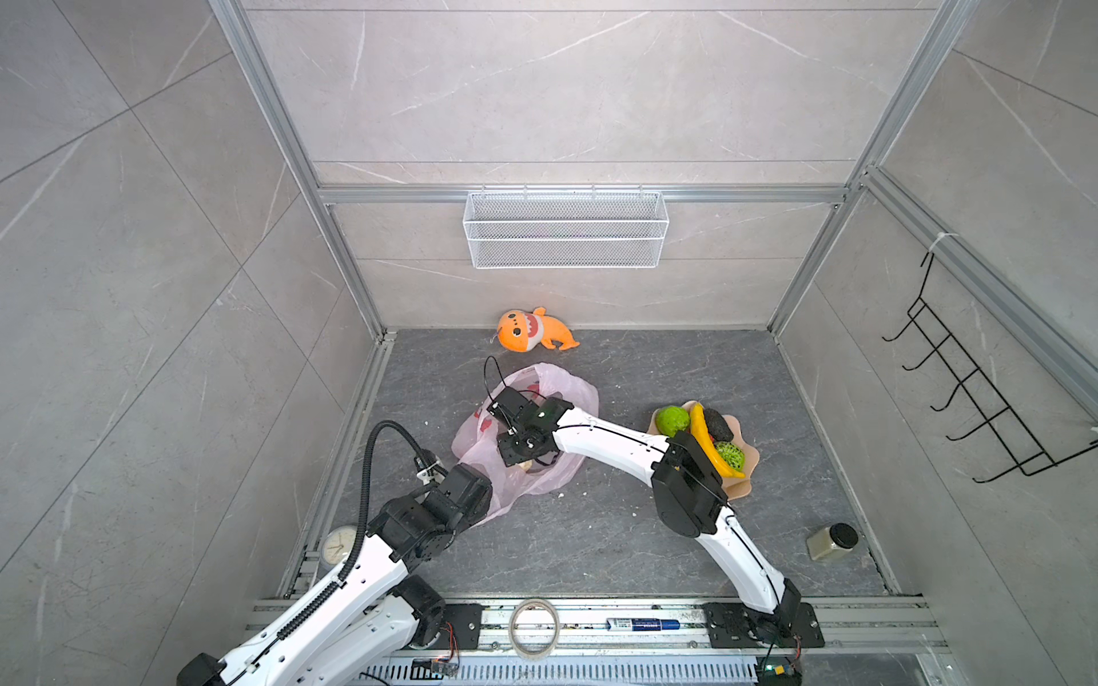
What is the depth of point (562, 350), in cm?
117.4
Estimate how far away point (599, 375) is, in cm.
112.8
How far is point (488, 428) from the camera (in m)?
0.854
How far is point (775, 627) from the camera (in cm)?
64.2
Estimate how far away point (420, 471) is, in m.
0.696
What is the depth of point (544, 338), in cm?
116.1
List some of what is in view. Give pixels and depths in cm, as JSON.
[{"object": "green round guava fruit", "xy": [669, 419], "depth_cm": 92.4}, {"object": "dark avocado", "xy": [720, 431], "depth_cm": 93.2}, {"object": "green fruit in bag", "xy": [730, 453], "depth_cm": 88.5}, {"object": "banana in bag", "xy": [698, 411], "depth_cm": 94.5}, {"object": "orange fish plush toy", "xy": [520, 331], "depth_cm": 111.3}, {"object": "roll of clear tape", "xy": [533, 601], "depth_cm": 76.1}]
